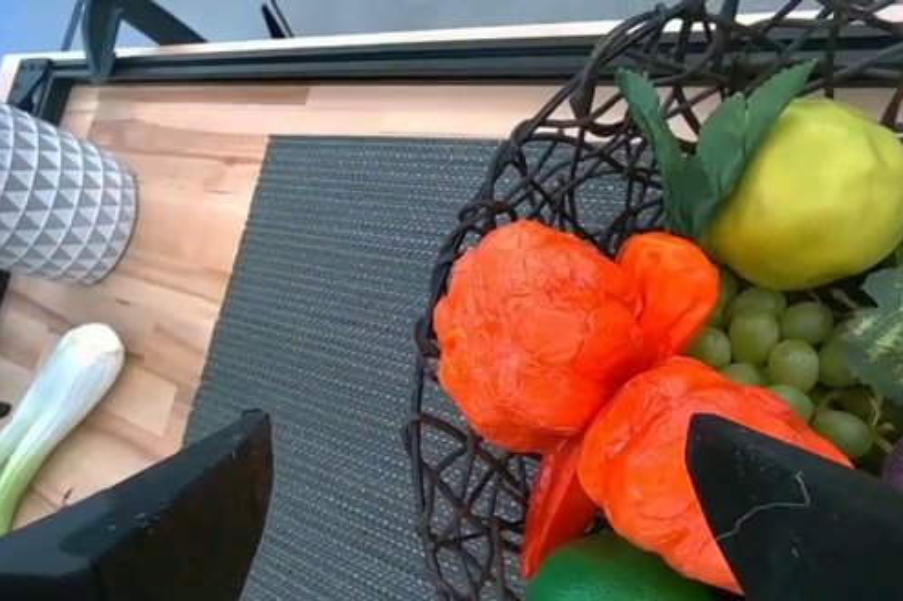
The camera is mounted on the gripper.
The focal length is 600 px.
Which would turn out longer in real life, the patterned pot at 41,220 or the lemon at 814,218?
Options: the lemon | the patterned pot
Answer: the patterned pot
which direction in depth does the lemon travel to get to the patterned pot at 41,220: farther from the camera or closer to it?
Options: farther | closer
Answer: farther
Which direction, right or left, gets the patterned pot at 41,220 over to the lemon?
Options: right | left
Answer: right
